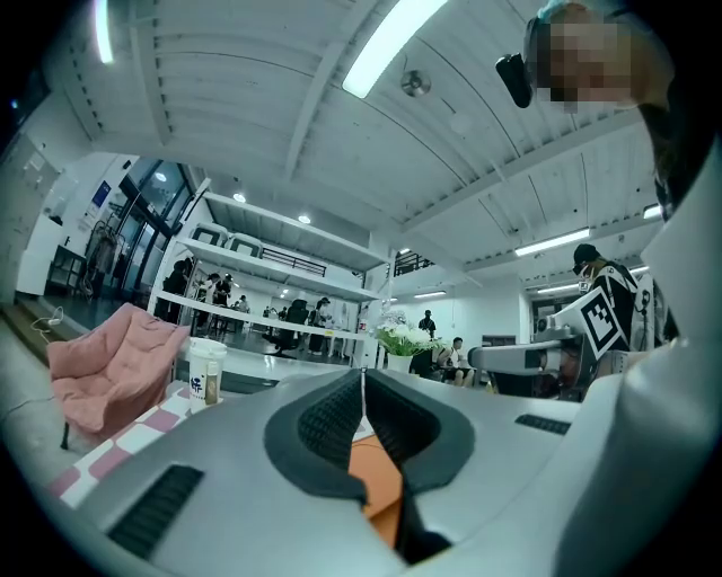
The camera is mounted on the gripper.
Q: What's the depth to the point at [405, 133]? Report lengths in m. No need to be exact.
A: 1.33
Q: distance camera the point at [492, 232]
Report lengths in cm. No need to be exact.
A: 244
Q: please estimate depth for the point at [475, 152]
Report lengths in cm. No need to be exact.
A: 130
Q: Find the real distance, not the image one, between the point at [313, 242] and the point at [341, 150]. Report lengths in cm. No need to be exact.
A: 115
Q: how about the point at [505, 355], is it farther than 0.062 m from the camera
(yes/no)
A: Yes
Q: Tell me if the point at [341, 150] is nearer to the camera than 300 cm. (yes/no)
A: Yes
